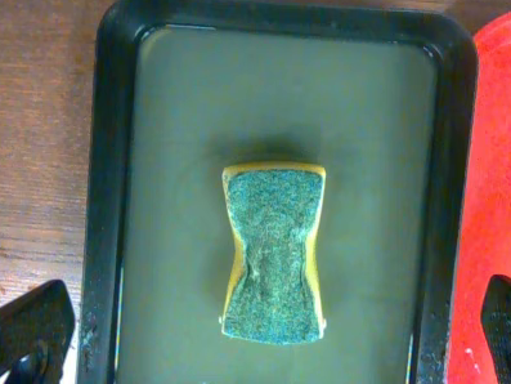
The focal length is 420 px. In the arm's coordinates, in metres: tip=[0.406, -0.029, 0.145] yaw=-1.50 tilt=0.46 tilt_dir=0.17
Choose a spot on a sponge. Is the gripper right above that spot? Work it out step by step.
Sponge: at (274, 190)
Spot straight below the gripper: (290, 217)
Error right in the picture: about -0.008 m
Error up in the picture: about 0.014 m
Picture right, in the arm's axes = (cos(yaw), sin(yaw)) = (cos(-1.50), sin(-1.50)) = (0.071, -0.997)
Picture up, in the arm's axes = (-sin(yaw), cos(yaw)) = (0.997, 0.071)
Move = error right * picture right + error up * picture up = -0.008 * (0.071, -0.997) + 0.014 * (0.997, 0.071) = (0.013, 0.009) m
Target = tip + move = (0.406, -0.029) + (0.013, 0.009) = (0.419, -0.020) m
Distance to move = sqrt(0.013^2 + 0.009^2) = 0.016 m
Lined up (within 0.02 m)? 0.016 < 0.02, so yes
